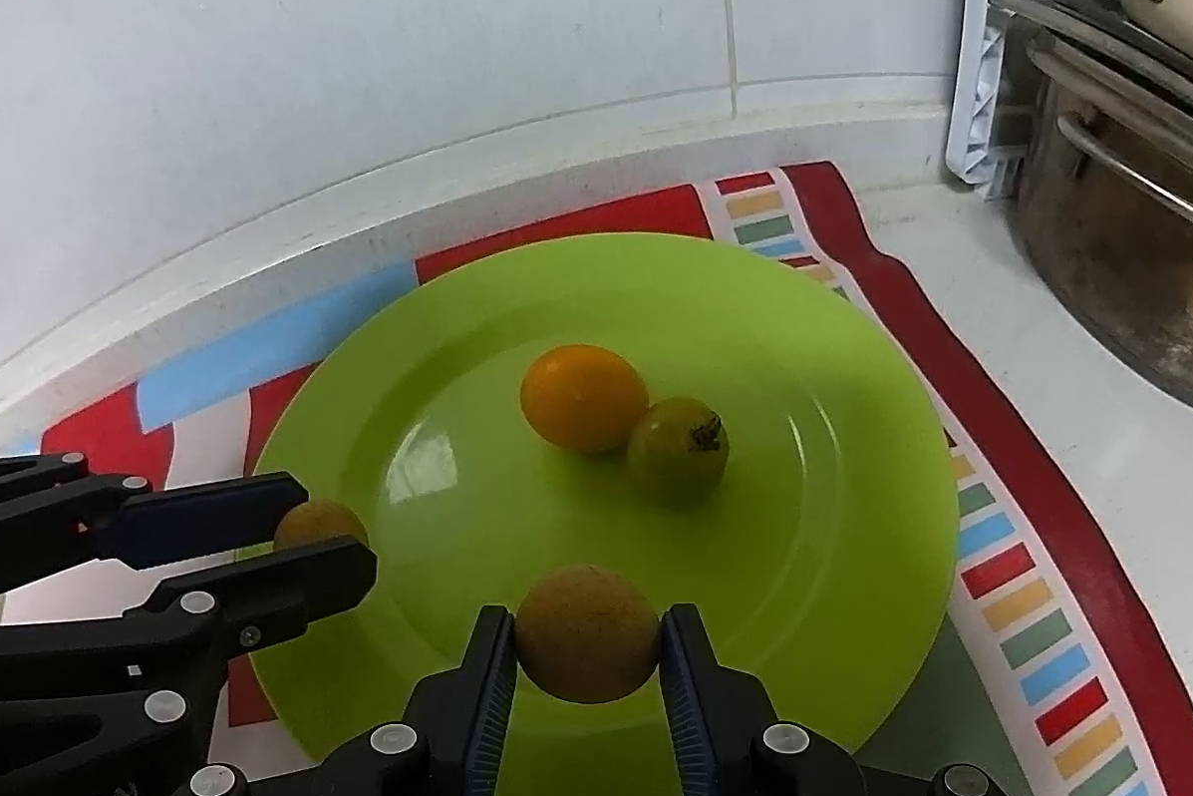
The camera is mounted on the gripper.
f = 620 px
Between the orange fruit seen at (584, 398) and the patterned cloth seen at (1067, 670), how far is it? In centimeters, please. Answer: ~16.5 centimeters
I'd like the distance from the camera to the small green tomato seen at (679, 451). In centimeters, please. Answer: ~16.1 centimeters
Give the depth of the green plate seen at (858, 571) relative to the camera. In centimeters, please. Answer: ~14.5 centimeters
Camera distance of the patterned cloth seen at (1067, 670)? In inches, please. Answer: ~5.0 inches
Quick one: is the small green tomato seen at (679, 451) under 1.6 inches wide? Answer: yes
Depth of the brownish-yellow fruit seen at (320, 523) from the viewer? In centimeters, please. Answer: ~14.2 centimeters
